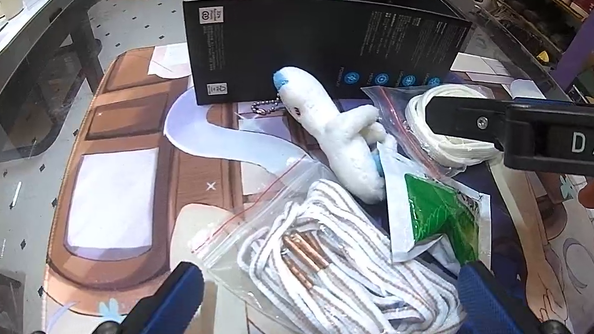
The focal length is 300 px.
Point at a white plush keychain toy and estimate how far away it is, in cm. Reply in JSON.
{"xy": [333, 133], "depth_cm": 14.3}
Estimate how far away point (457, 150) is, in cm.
17.6
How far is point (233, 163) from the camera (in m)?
0.161
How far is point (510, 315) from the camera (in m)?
0.070
